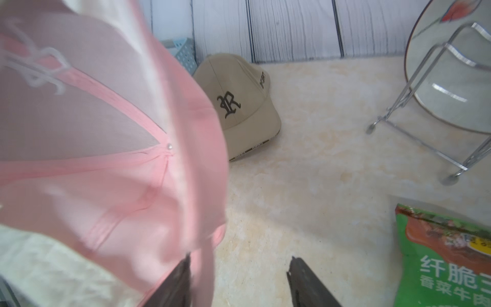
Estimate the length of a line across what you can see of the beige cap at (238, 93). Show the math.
Real size ≈ 18.7 cm
Opposite edges: (221, 53), (261, 144)
Apparent size = sqrt((261 - 221)^2 + (144 - 53)^2) = 99 px
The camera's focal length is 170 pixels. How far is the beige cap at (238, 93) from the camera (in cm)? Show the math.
Distance from the camera = focal length * real size / apparent size = 170 * 18.7 / 99 = 32.1 cm
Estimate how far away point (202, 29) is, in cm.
47.8
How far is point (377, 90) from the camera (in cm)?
31.4
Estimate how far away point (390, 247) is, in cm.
21.1
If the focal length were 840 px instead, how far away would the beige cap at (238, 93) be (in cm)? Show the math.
Distance from the camera = focal length * real size / apparent size = 840 * 18.7 / 99 = 158.7 cm
